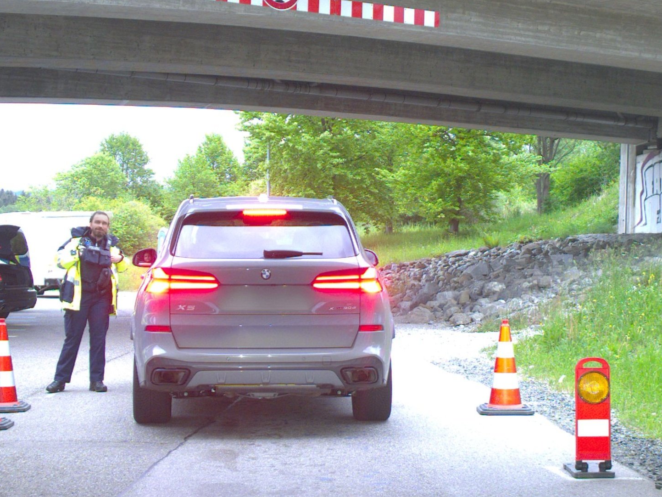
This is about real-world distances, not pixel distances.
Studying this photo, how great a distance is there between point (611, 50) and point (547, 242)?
49.4ft

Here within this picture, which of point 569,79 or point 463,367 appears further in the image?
point 569,79

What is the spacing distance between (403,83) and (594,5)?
5.57 metres

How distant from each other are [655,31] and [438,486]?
19980 mm

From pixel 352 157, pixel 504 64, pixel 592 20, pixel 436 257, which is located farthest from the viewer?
pixel 352 157

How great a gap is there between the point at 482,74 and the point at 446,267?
8.73 metres

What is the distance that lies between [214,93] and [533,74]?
706 cm

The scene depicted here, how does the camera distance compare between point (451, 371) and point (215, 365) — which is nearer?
point (215, 365)

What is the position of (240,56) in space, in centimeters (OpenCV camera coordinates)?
(-169, -356, 2934)

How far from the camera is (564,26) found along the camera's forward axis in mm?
26795

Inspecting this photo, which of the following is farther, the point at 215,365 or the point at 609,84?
the point at 609,84

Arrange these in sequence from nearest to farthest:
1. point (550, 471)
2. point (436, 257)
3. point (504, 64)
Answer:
point (550, 471) < point (504, 64) < point (436, 257)

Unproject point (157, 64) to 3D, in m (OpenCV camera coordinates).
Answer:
(-3.15, -3.31, 28.58)

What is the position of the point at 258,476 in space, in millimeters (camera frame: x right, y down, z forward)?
(-449, 1392, 9692)

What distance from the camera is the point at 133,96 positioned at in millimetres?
33786

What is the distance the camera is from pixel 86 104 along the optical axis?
34.2 metres

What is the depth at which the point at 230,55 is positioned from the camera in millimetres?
29257

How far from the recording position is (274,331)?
11.3 meters

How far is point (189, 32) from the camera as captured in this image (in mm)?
28787

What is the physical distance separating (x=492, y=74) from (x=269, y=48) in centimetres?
524

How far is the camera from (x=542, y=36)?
26.6 metres

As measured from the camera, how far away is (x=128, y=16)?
2336cm

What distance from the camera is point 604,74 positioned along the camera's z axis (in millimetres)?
33893
